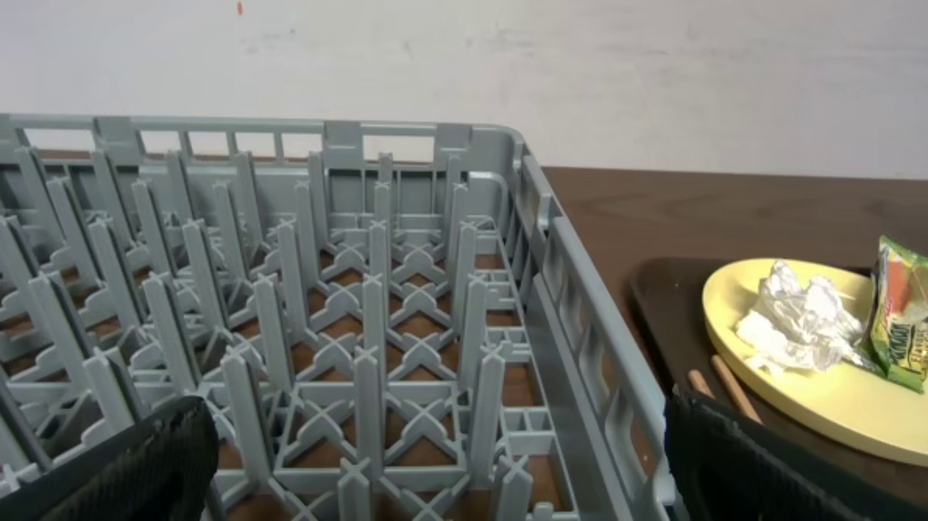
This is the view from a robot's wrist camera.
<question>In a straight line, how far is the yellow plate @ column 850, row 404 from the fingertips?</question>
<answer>13.4 inches.</answer>
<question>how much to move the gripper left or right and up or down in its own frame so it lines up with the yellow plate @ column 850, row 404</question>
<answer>Right: 10.0 inches, down: 6.1 inches.</answer>
